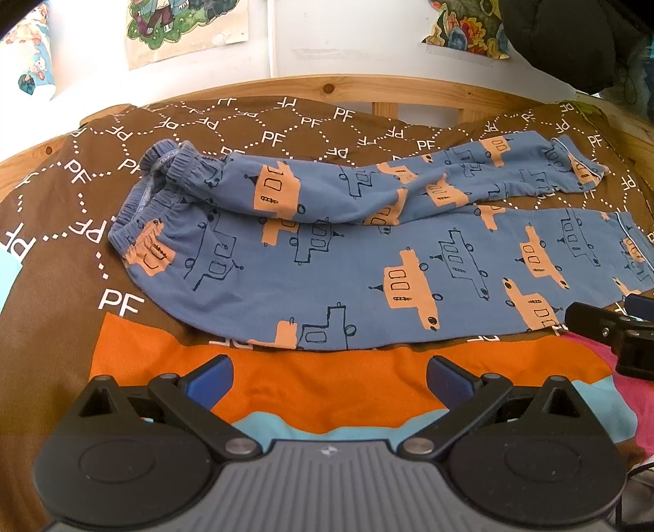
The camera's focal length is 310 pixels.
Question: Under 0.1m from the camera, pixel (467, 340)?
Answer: No

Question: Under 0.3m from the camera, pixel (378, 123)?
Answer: No

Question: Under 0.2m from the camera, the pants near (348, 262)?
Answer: No

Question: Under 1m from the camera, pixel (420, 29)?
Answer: Yes

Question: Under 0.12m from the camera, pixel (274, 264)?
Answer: No

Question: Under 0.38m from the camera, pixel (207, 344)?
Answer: Yes

